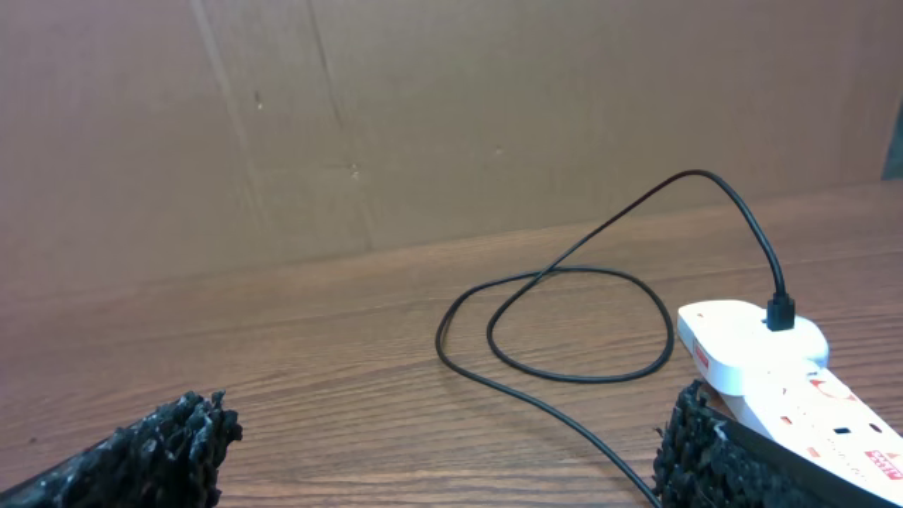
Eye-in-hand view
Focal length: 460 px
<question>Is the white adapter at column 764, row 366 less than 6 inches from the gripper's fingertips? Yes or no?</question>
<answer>No.</answer>
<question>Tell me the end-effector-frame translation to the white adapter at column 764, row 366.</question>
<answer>Right: 7.4 inches, down: 4.1 inches and forward: 5.9 inches.</answer>
